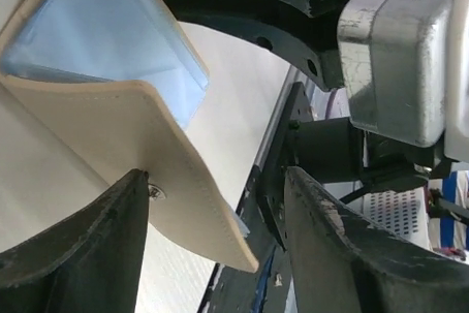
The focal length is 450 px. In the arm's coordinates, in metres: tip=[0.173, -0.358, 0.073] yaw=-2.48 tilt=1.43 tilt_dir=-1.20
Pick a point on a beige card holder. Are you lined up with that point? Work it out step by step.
Beige card holder: pixel (112, 121)
Spot straight below the gripper: (215, 178)
Error right in the image: about -0.033 m
Error up in the image: about 0.013 m
Image right, in the arm's axes = (cos(yaw), sin(yaw)) = (cos(-2.48), sin(-2.48)) = (-0.789, -0.614)
Image up, in the arm's axes = (-sin(yaw), cos(yaw)) = (0.614, -0.789)
Move = error right * image right + error up * image up = -0.033 * (-0.789, -0.614) + 0.013 * (0.614, -0.789) = (0.034, 0.010) m
Goal = tip + move = (0.173, -0.358) + (0.034, 0.010) = (0.207, -0.348) m
Distance to move = sqrt(0.034^2 + 0.010^2) = 0.035 m
Lined up (within 0.02 m)? 0.035 >= 0.02, so no
